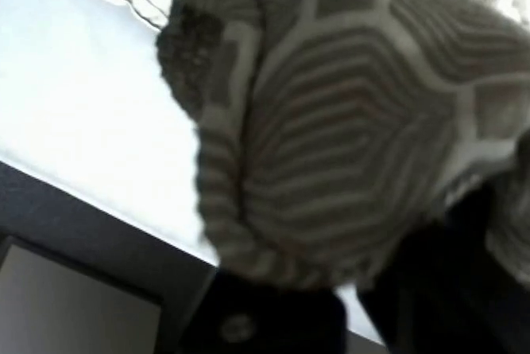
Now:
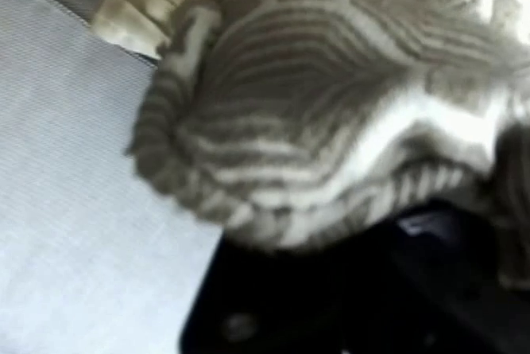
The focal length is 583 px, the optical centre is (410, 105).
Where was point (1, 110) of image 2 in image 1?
out of view
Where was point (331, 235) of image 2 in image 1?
on the gripper
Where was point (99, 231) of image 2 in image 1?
[49, 70]
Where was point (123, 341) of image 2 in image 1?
[61, 147]
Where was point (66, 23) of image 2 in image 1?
out of view
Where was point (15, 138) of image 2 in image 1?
out of view
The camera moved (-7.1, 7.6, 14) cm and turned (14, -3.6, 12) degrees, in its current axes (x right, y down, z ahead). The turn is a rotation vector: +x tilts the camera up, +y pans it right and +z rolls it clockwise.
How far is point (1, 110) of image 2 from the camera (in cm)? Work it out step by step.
Match in image 1: out of view, so can't triangulate
Depth by eye ≈ 33.6 cm
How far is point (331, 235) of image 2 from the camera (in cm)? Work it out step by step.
Match in image 1: it moves with the camera, so can't triangulate
Depth by eye ≈ 9.1 cm
